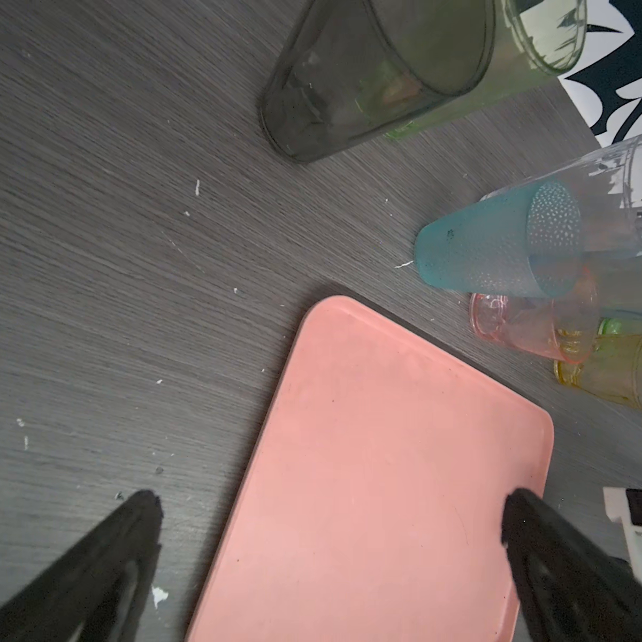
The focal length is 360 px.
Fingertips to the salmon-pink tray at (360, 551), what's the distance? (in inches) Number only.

10.2

